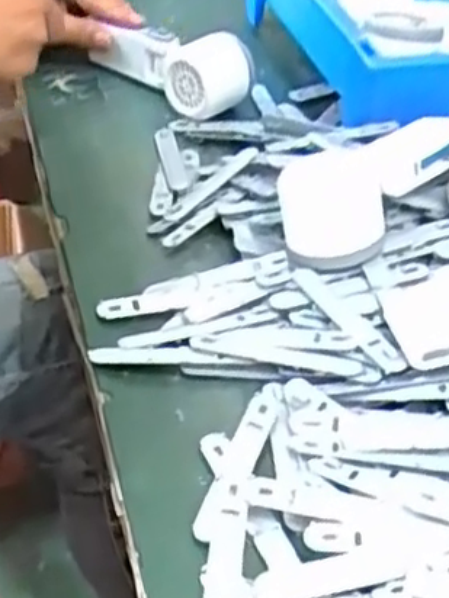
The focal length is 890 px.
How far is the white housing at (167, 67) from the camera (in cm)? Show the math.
Opposite edges: (89, 58), (253, 66)
Physical size ≈ 13.6 cm
Size in the image = √((253 − 89)² + (66 − 58)²) = 164 px
Depth = focal length × physical size / size in the image = 890 × 13.6 / 164 = 73.8 cm
